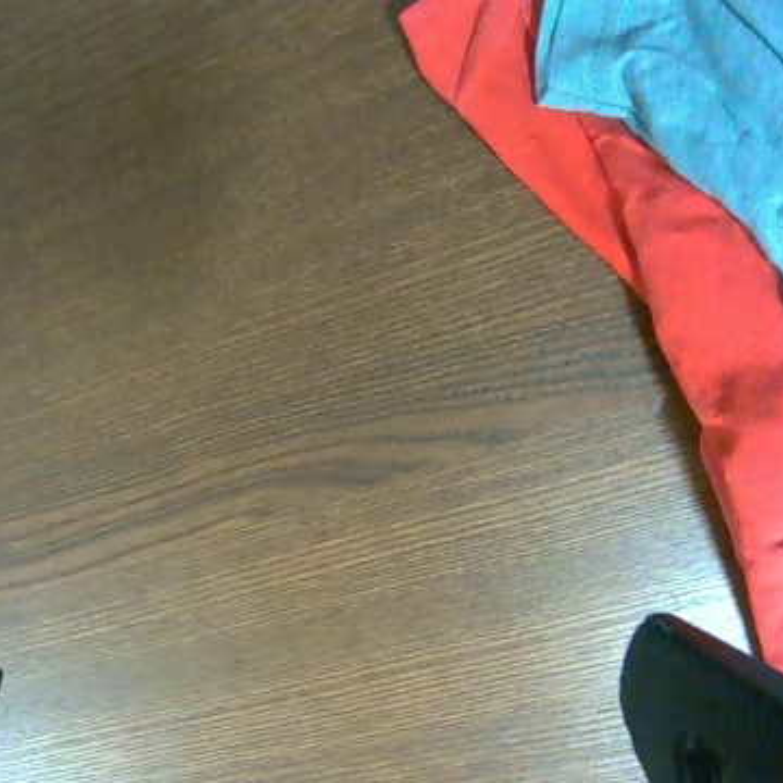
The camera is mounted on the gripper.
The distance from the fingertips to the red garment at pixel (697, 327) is 7.5 in.
